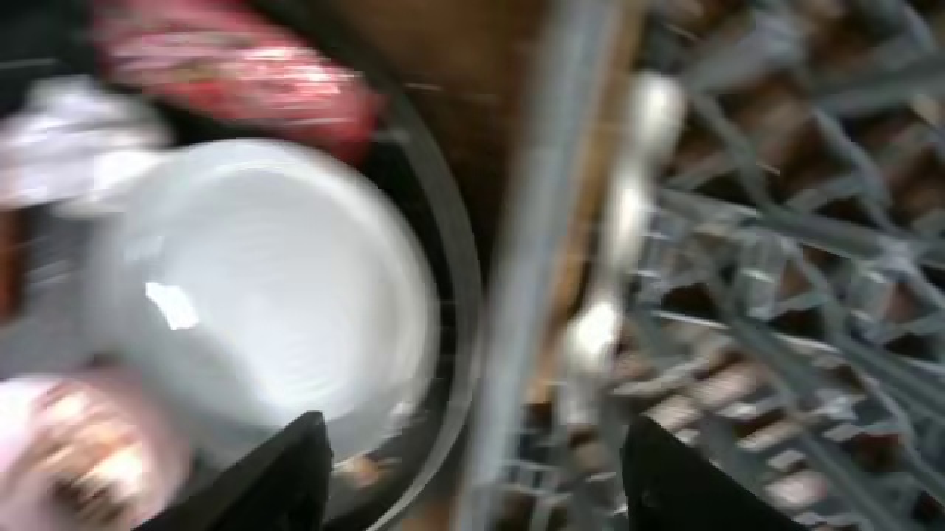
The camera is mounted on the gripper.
**fingertips to the dishwasher rack at (778, 359), forward component along the gripper's axis only?
A: 13cm
B: 9cm
C: 4cm
D: 6cm**
A: 13cm

**How far must I translate sideways so my jaws align with the dishwasher rack at (778, 359)?
A: right: 16cm
B: left: 16cm**
A: right: 16cm

